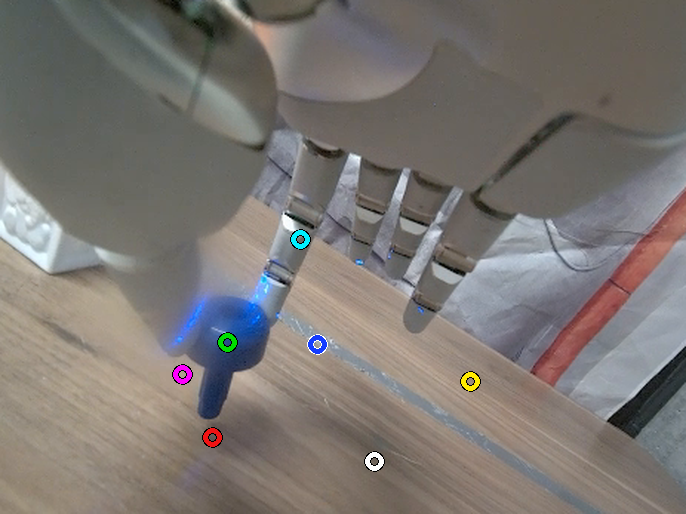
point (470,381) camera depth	35.4cm
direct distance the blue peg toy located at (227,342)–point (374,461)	11.9cm
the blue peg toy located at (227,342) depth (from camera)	12.8cm
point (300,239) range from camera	13.6cm
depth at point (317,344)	26.5cm
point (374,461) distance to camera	19.3cm
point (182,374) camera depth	17.8cm
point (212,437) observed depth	15.6cm
